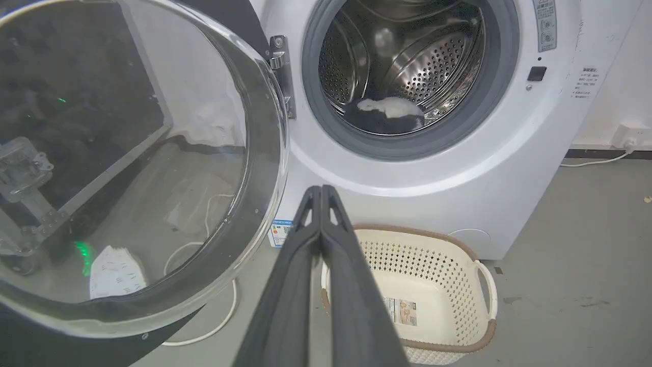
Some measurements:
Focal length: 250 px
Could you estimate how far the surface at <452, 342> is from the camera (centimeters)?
49.1
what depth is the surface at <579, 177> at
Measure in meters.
0.897
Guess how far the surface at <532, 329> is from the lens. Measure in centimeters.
51.9
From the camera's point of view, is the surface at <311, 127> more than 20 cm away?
Yes.
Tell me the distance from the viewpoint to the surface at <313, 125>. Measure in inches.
19.0
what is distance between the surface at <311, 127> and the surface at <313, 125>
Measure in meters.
0.004
